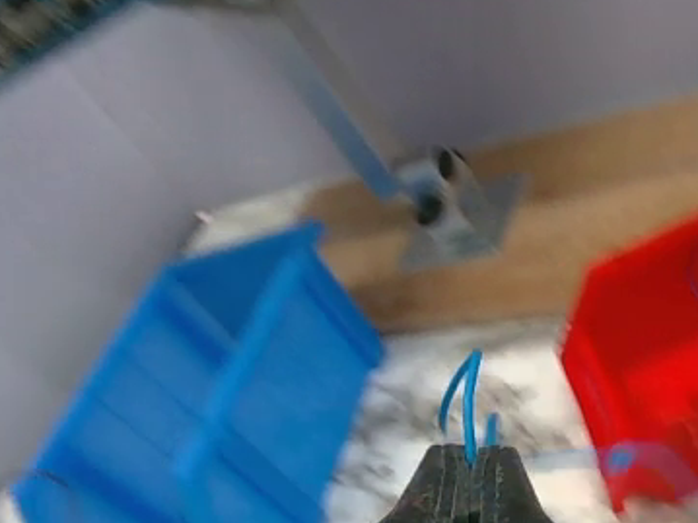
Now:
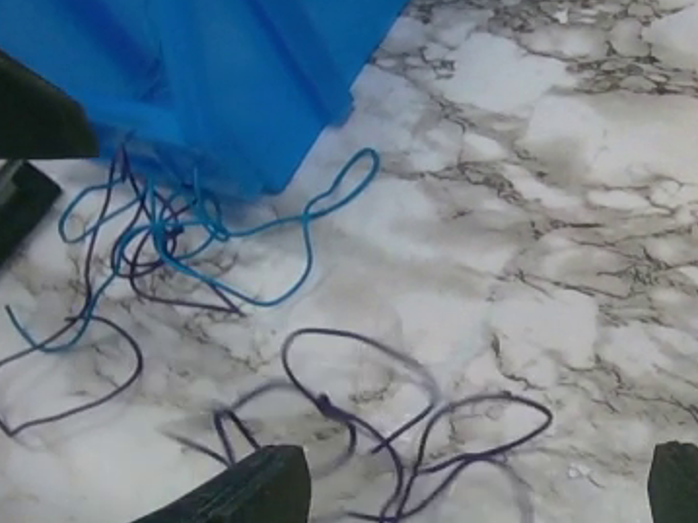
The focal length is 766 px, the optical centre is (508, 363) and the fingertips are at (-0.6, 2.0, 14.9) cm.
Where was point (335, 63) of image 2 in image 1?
[303, 490]
